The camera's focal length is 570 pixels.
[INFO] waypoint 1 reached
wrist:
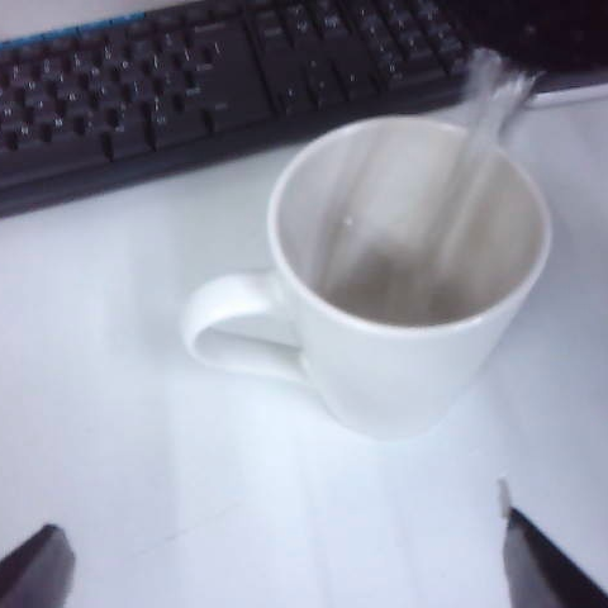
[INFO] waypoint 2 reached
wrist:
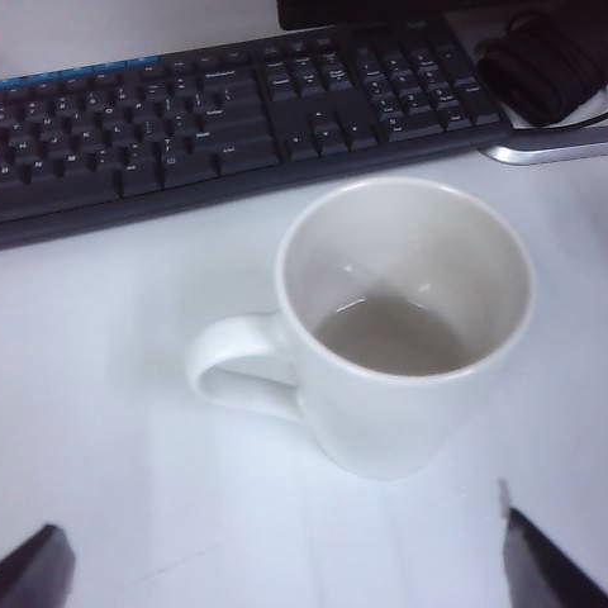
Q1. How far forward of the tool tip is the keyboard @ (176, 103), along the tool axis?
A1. ~0.329 metres

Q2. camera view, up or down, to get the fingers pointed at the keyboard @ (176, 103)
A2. up

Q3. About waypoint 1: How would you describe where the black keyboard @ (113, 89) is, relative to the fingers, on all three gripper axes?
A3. 0.129 metres to the left, 0.024 metres up, 0.304 metres forward

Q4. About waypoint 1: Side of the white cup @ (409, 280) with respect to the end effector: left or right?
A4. right

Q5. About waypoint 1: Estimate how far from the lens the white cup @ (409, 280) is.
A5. ~0.262 metres

